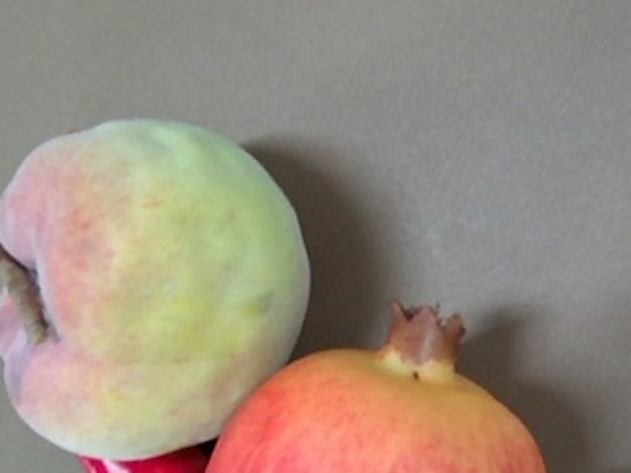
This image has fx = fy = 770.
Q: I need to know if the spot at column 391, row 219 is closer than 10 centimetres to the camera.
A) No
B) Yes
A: A
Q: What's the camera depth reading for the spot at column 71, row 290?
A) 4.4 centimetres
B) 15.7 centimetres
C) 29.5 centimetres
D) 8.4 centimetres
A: B
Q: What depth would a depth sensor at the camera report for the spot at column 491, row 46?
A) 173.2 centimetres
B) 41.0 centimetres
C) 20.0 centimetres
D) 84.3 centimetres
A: C
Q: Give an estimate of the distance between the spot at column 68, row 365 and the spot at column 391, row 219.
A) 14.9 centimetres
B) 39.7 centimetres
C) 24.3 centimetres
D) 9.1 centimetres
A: D
